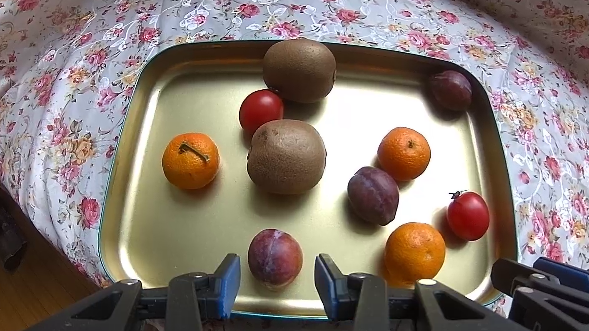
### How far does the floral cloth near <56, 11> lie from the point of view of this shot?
29.9 centimetres

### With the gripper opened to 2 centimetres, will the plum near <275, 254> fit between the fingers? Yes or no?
No

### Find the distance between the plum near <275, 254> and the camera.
19.1 centimetres

